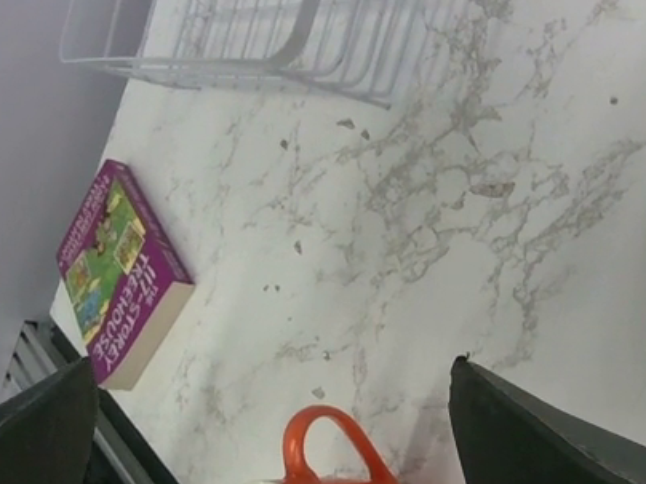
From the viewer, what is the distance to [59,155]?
2.333ft

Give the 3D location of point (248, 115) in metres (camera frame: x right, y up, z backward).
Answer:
(-0.062, 0.103, -0.517)

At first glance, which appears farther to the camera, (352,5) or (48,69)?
(48,69)

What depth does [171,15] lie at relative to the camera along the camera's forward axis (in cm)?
63.8

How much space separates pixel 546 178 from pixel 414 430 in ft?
0.505

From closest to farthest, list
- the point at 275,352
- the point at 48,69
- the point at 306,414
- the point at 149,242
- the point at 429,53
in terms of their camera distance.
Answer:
the point at 306,414
the point at 429,53
the point at 275,352
the point at 149,242
the point at 48,69

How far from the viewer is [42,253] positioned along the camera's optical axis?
73.5 centimetres

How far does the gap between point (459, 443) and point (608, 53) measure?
254 mm

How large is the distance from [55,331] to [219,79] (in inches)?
15.04

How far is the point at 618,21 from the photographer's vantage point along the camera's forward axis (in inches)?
12.83

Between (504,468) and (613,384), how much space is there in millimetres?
202

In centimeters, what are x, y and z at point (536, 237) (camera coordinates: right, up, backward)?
(10.9, 0.2, -32.9)

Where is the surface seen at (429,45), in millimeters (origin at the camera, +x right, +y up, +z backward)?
(65, 122, -404)

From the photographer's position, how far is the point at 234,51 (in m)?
0.549

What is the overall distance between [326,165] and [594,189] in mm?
184

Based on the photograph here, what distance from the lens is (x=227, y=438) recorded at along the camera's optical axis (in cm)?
45.6

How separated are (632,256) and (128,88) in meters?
0.545

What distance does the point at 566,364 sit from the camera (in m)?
0.304

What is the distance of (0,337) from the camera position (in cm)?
73.6

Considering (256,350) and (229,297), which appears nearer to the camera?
(256,350)

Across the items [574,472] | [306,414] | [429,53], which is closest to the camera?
[574,472]

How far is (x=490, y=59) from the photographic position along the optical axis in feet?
1.219
